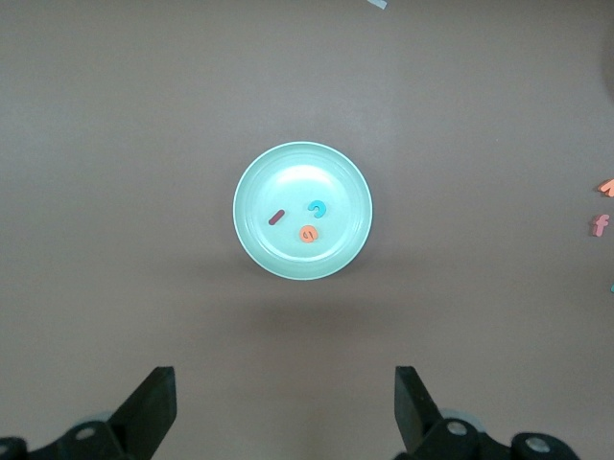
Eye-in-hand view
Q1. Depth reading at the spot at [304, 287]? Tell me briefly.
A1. 569 millimeters.

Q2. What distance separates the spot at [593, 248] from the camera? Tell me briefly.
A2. Looks like 555 millimeters.

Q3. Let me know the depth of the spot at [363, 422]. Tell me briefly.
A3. About 597 millimeters.

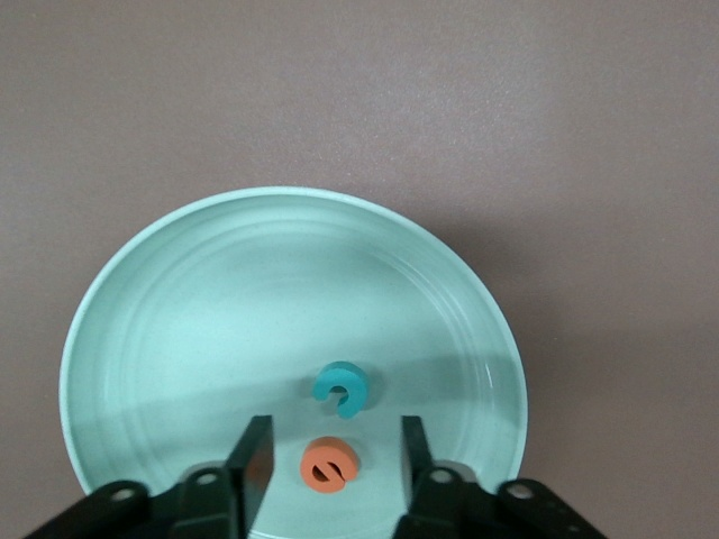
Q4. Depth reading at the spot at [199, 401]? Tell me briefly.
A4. 204 millimeters.

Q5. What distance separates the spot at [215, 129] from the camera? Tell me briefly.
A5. Looks like 187 millimeters.

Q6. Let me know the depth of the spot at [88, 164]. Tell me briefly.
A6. About 191 millimeters.

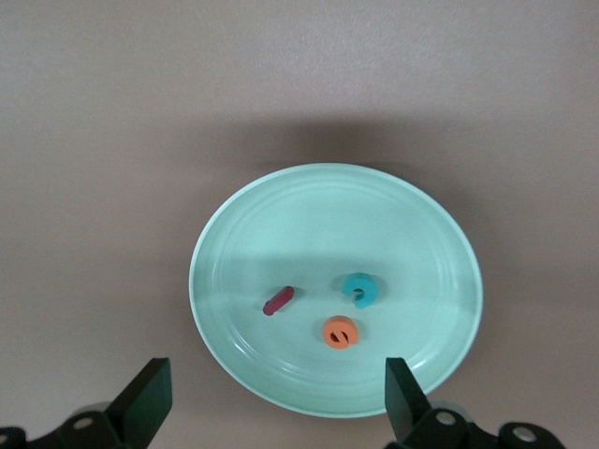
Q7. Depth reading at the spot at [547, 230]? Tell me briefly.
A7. 236 millimeters.

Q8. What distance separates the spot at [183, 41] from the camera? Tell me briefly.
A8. Looks like 224 millimeters.

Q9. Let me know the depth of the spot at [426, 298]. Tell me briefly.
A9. About 255 millimeters.

